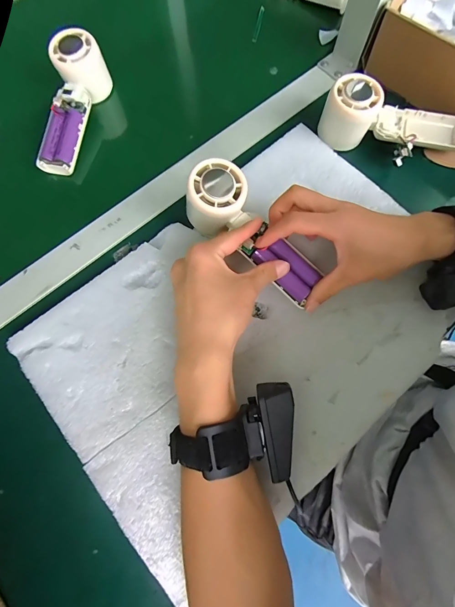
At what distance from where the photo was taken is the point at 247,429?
233 millimetres

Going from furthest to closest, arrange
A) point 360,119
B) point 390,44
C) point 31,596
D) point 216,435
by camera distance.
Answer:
point 390,44 → point 360,119 → point 31,596 → point 216,435

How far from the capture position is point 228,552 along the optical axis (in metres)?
0.199

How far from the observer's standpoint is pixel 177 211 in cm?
33.6

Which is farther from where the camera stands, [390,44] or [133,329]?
[390,44]

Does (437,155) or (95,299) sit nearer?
(95,299)

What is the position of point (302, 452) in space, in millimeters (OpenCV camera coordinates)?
(65, 130, 269)

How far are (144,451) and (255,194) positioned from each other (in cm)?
28.4

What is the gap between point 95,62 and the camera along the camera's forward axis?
1.221 ft

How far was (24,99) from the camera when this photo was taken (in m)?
0.440

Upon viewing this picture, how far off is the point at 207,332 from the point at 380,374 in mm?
175

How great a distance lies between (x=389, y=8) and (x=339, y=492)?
1.867ft

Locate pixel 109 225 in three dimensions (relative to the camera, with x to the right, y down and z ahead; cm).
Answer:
(-13.4, -8.8, 34.7)

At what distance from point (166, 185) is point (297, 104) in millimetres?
201

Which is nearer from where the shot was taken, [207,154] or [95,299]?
[95,299]

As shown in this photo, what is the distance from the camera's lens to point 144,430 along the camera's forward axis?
275 millimetres

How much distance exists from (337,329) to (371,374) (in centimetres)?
5.1

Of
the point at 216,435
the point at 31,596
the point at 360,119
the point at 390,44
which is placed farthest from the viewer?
the point at 390,44

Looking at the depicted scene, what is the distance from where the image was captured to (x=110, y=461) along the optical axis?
0.268m

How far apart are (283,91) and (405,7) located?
0.509 feet

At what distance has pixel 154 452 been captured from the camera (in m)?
0.269

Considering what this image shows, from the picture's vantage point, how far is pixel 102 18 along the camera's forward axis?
482 millimetres

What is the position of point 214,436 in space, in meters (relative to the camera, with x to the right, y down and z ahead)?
(-0.009, 0.090, 0.209)
